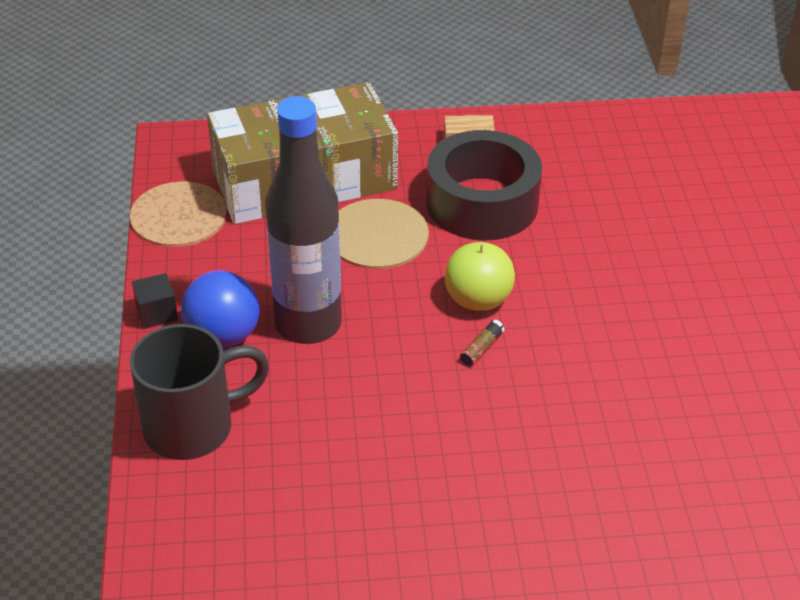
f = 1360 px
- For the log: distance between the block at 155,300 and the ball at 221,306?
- about 7.7 centimeters
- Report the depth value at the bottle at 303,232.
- about 110.0 centimeters
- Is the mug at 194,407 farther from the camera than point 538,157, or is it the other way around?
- point 538,157
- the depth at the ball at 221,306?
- about 114.0 centimeters
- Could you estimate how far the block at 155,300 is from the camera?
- about 118.3 centimeters
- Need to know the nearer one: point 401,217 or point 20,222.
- point 401,217
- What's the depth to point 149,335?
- about 108.2 centimeters
